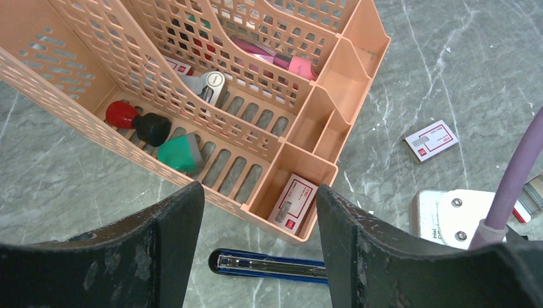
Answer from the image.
[INFO] depth reading for the organiser at (x=80, y=45): 12 inches.
[INFO] depth reading for the white-and-red box at (x=434, y=138): 15 inches.
[INFO] the organiser at (x=80, y=45) left or right of hand: Left.
